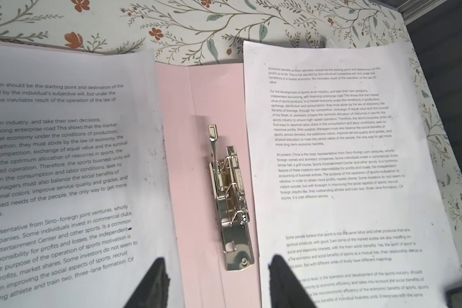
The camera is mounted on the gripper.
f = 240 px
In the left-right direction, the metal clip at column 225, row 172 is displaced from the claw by 0.4 in right.
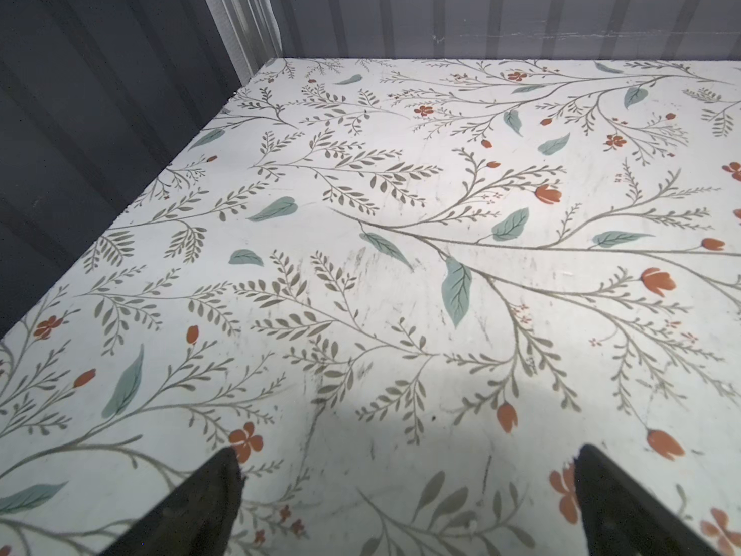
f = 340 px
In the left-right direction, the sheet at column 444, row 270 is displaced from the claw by 0.9 in right.
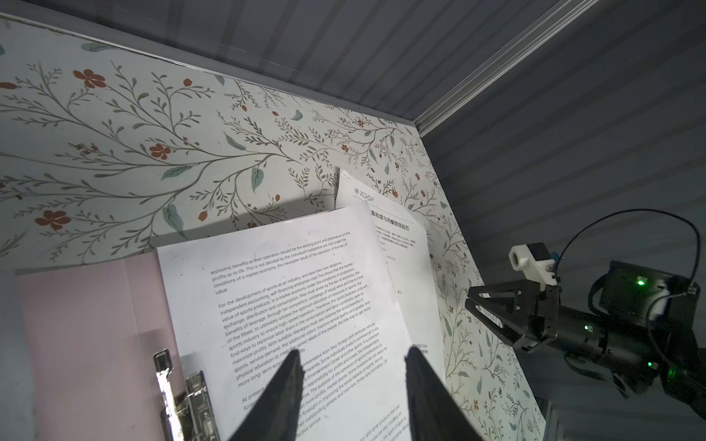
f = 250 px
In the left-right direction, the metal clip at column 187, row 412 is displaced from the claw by 4.7 in left.
